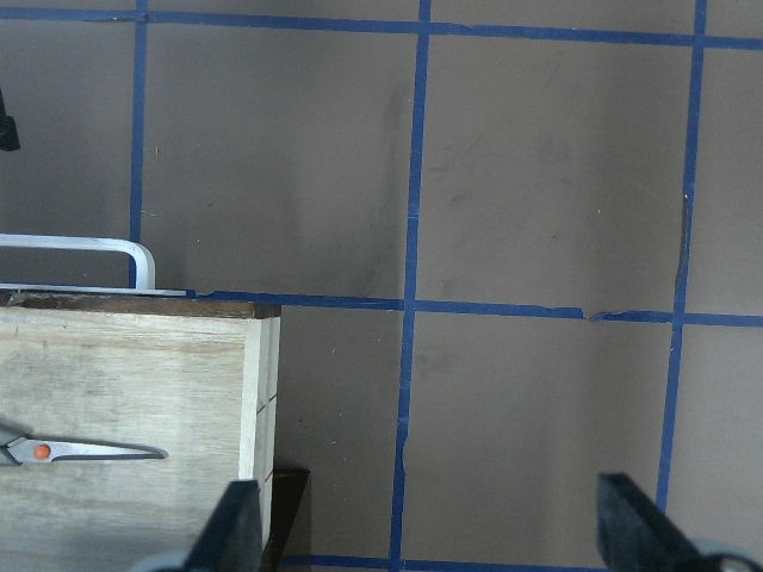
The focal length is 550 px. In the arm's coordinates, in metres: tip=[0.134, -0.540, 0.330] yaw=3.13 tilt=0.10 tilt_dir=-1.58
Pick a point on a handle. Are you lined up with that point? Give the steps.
Handle: pixel (17, 241)
Going straight down, the gripper lands at: (401, 351)
Error right in the picture ~ -0.239 m
Error up in the picture ~ 0.092 m
Picture right, in the arm's axes = (cos(yaw), sin(yaw)) = (cos(3.13), sin(3.13)) = (-1.000, 0.012)
Picture up, in the arm's axes = (-sin(yaw), cos(yaw)) = (-0.012, -1.000)
Move = error right * picture right + error up * picture up = -0.239 * (-1.000, 0.012) + 0.092 * (-0.012, -1.000) = (0.238, -0.095) m
New position = tip + move = (0.134, -0.540) + (0.238, -0.095) = (0.372, -0.635) m
Length of the move = sqrt(0.238**2 + (-0.095)**2) = 0.256 m
Lined up (within 0.02 m)? 0.256 >= 0.02, so no
